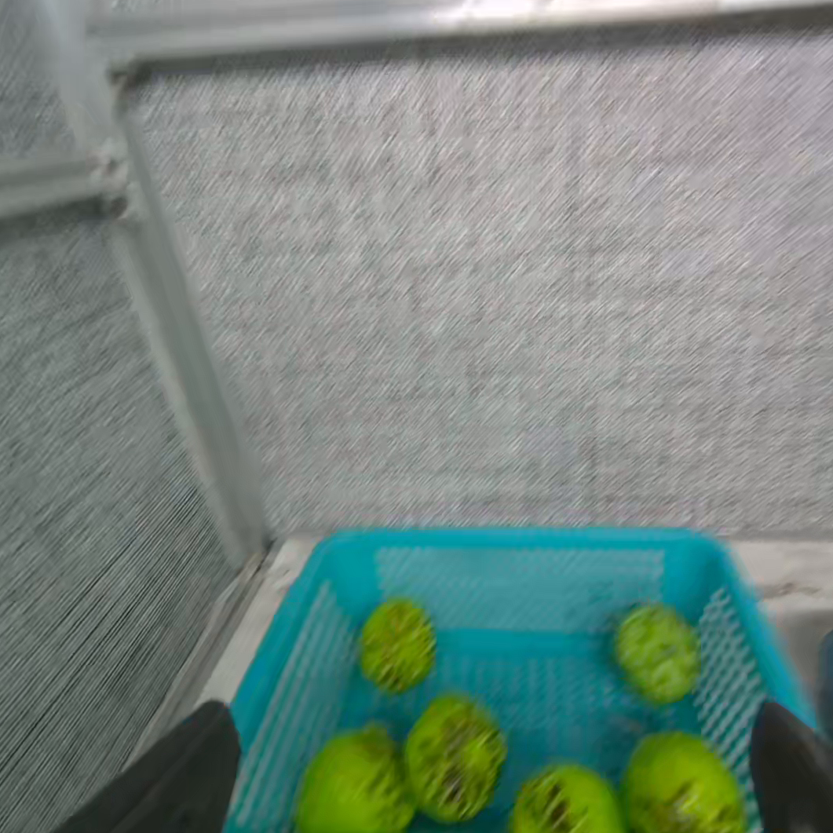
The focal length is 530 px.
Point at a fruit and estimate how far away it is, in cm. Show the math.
Pixel: (355, 807)
Endpoints: (294, 818), (406, 786)
Span in the image = √((406 - 294)² + (818 - 786)²) = 116 px
Physical span ≈ 6.8 cm
Distance = focal length · physical span / span in the image = 530 · 6.8 / 116 = 31.1 cm
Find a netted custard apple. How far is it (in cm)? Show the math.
Pixel: (454, 745)
Endpoints: (412, 729), (494, 791)
Span in the image = √((494 - 412)² + (791 - 729)²) = 103 px
Physical span ≈ 6.5 cm
Distance = focal length · physical span / span in the image = 530 · 6.5 / 103 = 33.4 cm
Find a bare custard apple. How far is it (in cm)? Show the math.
Pixel: (396, 647)
Endpoints: (360, 646), (435, 646)
Span in the image = 435 - 360 = 75 px
Physical span ≈ 6.0 cm
Distance = focal length · physical span / span in the image = 530 · 6.0 / 75 = 42.4 cm
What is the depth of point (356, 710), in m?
0.434
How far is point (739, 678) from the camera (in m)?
0.362
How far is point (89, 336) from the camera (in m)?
0.453
